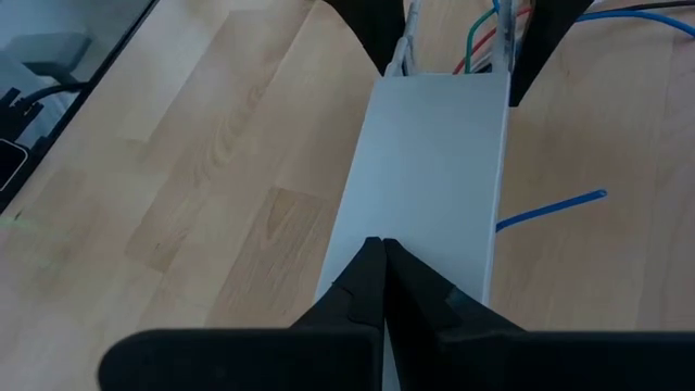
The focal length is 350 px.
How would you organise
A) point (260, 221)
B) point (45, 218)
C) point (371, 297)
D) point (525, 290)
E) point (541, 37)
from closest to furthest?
point (371, 297) → point (541, 37) → point (525, 290) → point (260, 221) → point (45, 218)

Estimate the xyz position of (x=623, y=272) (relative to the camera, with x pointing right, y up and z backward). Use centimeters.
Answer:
(10.8, -3.0, -14.0)

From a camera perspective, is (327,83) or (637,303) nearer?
(637,303)

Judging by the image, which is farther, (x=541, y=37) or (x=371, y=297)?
(x=541, y=37)

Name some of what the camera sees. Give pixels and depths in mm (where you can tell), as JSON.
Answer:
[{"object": "flat white lid", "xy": [434, 163], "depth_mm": 107}, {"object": "short blue strand", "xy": [548, 210]}]

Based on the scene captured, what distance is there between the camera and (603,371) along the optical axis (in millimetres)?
37

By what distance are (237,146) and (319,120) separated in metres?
0.06

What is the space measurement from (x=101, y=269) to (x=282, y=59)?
0.19 metres

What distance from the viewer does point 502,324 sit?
0.06 m

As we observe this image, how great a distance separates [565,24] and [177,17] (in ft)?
1.04

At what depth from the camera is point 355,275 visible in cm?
8.1

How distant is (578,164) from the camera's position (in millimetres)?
162

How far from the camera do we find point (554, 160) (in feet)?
0.54

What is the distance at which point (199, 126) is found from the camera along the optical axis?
0.25 metres

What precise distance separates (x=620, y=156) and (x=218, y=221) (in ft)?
0.70

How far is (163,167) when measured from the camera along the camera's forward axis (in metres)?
0.24

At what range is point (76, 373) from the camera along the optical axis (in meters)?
0.20

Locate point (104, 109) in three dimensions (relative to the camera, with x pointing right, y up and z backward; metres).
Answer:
(-0.210, 0.075, -0.294)
